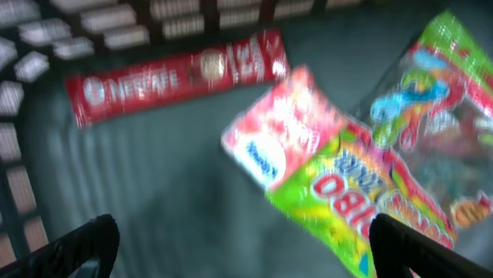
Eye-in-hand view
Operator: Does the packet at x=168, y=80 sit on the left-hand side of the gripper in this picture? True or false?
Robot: true
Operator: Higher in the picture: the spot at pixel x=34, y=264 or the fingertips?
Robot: the fingertips
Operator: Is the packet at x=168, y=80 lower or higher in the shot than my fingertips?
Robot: higher
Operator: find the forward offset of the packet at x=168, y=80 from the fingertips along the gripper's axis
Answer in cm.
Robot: 10.3
